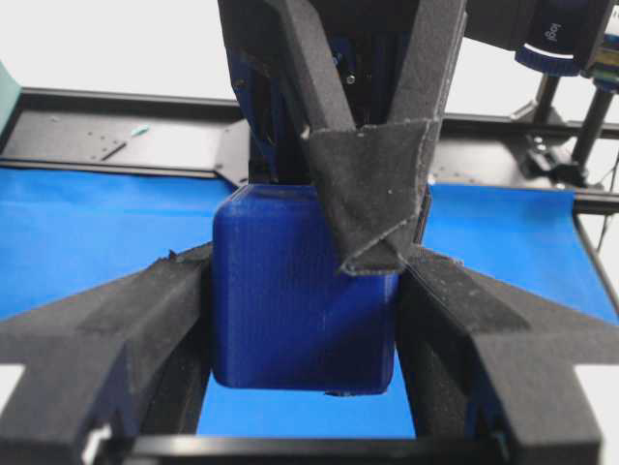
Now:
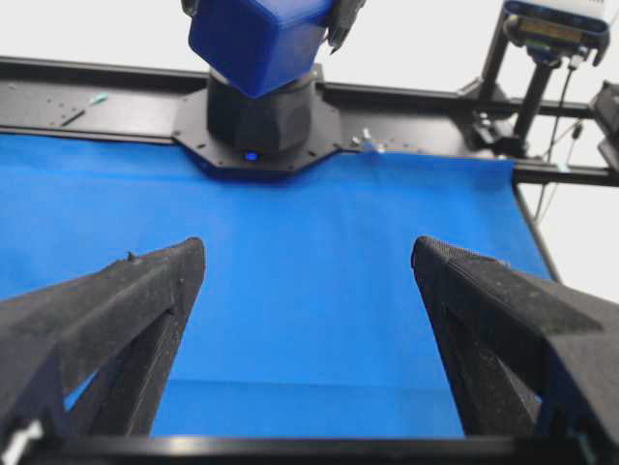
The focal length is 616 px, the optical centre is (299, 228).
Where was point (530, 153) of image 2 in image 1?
[590, 181]
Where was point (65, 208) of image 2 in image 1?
[104, 247]
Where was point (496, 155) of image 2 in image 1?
[554, 184]
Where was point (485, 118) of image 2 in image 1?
[539, 143]
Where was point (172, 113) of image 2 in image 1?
[215, 145]
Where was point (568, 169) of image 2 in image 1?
out of view
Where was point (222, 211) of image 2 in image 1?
hidden
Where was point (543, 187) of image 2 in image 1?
[605, 218]
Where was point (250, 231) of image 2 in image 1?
hidden
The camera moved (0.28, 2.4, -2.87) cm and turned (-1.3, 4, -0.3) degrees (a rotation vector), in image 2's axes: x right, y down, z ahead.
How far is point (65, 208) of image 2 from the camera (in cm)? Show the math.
Match in image 1: (104, 247)
Lens distortion: small
Without the rotation = (104, 247) rotated by (1.3, -4, 0.3) degrees = (56, 232)
Parallax in y = 232 - 208 = 24 px
Pixels from centre = 232 - 228 = 4 px
Depth = (focal length × move down - pixels from centre × move ahead) / parallax = (616 × 2.4 - 4 × (-2.87)) / 24 = (1478.4 - (-11.48)) / 24 = 1489.88 / 24 = 62.1 cm
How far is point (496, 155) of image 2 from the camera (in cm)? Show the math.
Match in image 1: (554, 184)
Lens distortion: small
Without the rotation = (554, 184) rotated by (1.3, -4, 0.3) degrees = (506, 172)
Parallax in y = 172 - 155 = 17 px
Pixels from centre = 172 - 228 = -56 px
Depth = (focal length × move down - pixels from centre × move ahead) / parallax = (616 × 2.4 - (-56) × (-2.87)) / 17 = (1478.4 - 160.72) / 17 = 1317.68 / 17 = 77.5 cm
